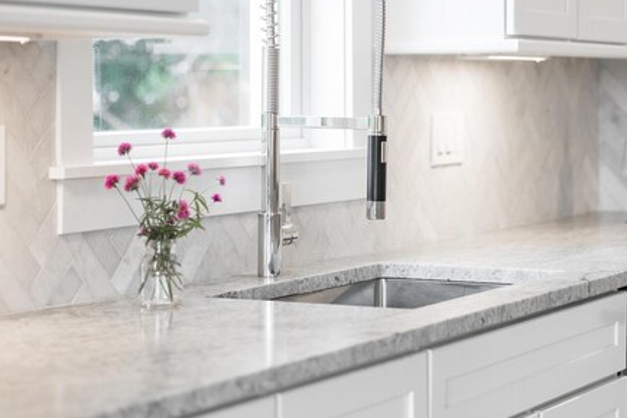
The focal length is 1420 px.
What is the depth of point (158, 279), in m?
2.199
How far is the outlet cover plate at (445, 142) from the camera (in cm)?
338.7
